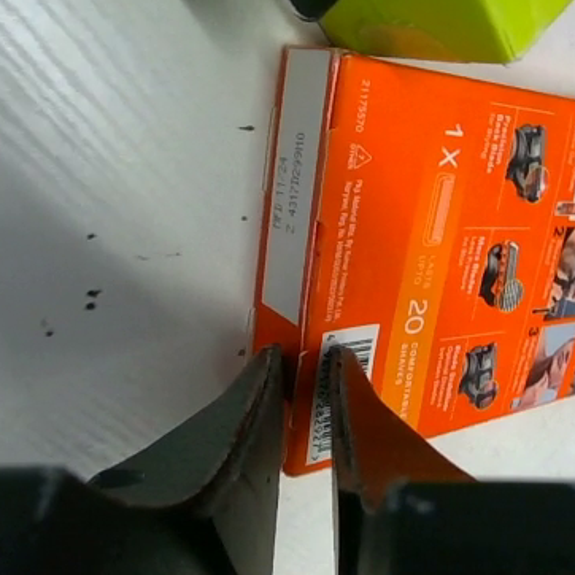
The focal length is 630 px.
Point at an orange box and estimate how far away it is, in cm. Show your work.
Position in the image: (482, 235)
Endpoints: (433, 434), (503, 87)
Span in the image = √((503 - 433)² + (434 - 87)²) = 354 px
True span ≈ 9.4 cm
Distance from the camera = focal length × true span / span in the image = 630 × 9.4 / 354 = 16.7 cm
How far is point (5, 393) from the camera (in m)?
0.13
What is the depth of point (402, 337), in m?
0.15
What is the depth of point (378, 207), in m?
0.14
